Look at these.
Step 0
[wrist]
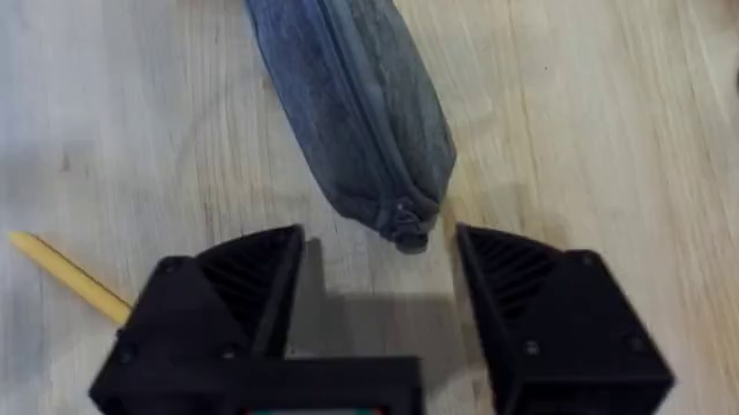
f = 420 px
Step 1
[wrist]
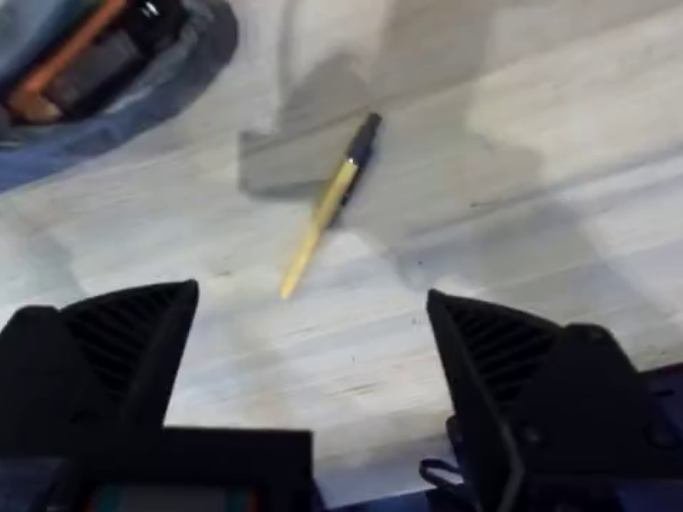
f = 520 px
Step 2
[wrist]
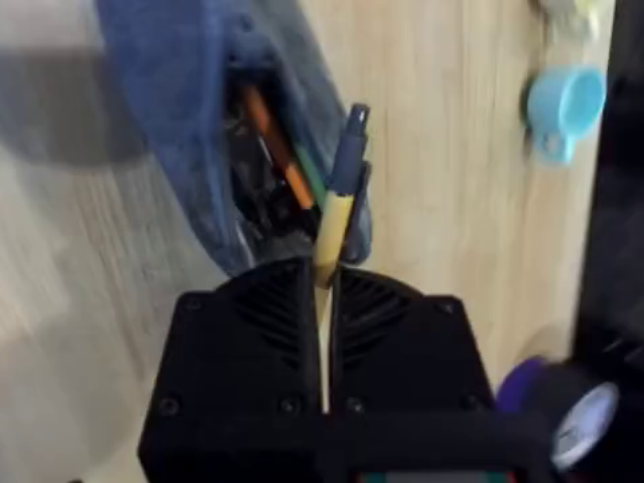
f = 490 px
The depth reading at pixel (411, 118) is 0.35 meters.
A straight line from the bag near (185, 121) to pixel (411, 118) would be 0.19 meters long.
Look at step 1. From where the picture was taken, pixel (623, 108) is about 0.33 meters away.
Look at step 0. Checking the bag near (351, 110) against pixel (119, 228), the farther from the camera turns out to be pixel (119, 228).
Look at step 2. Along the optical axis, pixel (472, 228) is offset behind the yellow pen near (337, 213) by 0.25 meters.
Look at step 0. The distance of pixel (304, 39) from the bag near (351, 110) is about 0.04 meters.
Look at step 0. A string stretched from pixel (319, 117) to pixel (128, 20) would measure 0.16 meters.
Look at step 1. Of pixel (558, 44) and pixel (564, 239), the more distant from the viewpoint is pixel (564, 239).
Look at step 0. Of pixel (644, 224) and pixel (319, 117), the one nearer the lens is pixel (319, 117).
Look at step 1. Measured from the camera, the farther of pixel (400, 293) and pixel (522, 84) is pixel (400, 293).
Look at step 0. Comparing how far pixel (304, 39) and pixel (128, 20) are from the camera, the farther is pixel (128, 20).
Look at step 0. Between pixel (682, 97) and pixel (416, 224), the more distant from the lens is pixel (682, 97).
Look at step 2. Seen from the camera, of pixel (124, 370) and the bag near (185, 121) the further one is pixel (124, 370).
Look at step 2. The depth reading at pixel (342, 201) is 0.17 meters.
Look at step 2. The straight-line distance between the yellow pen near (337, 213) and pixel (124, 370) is 0.20 meters.
